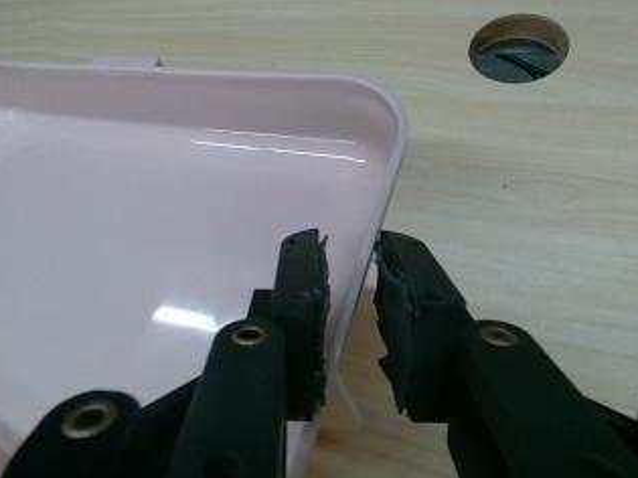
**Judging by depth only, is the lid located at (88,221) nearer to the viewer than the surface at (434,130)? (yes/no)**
yes

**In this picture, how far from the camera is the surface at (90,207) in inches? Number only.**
6.6

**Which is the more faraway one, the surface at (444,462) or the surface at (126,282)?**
surface at (444,462)

